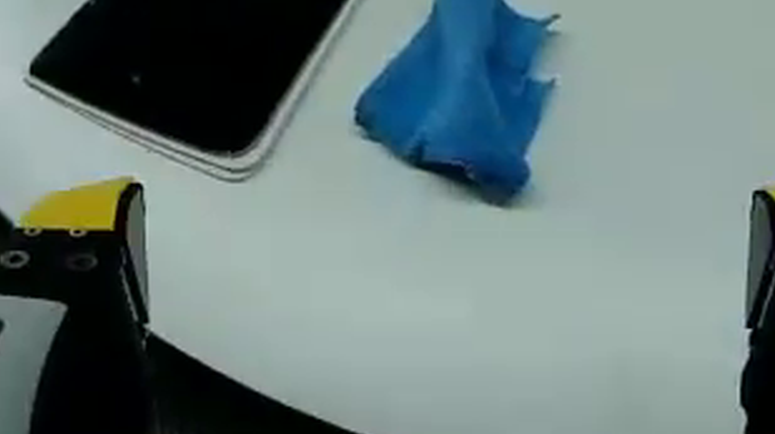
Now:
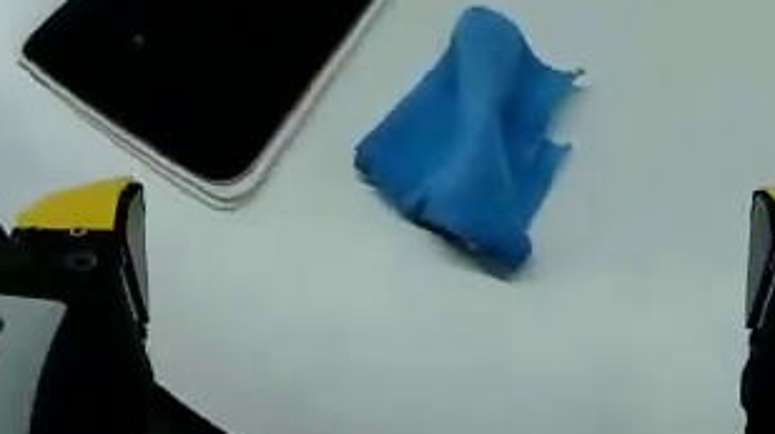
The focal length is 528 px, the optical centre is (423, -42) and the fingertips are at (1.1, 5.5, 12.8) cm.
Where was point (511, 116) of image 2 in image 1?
[495, 62]
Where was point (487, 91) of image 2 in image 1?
[471, 42]
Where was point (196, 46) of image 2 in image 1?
[196, 43]
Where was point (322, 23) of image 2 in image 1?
[311, 10]
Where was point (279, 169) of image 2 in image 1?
[284, 139]
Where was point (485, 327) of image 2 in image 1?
[489, 257]
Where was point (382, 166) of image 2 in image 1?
[381, 120]
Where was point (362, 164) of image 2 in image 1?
[362, 120]
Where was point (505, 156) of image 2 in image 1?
[493, 95]
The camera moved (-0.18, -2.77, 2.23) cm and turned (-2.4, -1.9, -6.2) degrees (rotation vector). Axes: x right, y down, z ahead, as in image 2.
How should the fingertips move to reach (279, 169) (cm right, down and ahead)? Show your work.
In image 1: (284, 139)
Lens distortion: too large to triangulate
Depth by eye: about 22.7 cm
Right of the camera: about -6.8 cm
Down from the camera: about 9.9 cm
Offset = (right, down, depth) - fingertips = (-6.8, 9.9, 22.7) - (1.1, 5.5, 12.8) = (-7.9, 4.4, 9.9) cm
Between the fingers? no
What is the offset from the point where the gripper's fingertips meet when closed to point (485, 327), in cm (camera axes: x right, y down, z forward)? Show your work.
In image 1: (489, 257)
Lens distortion: too large to triangulate
Depth by eye: about 16.3 cm
Right of the camera: about 2.3 cm
Down from the camera: about 13.9 cm
Offset = (right, down, depth) - fingertips = (2.3, 13.9, 16.3) - (1.1, 5.5, 12.8) = (1.2, 8.4, 3.5) cm
Between the fingers? no
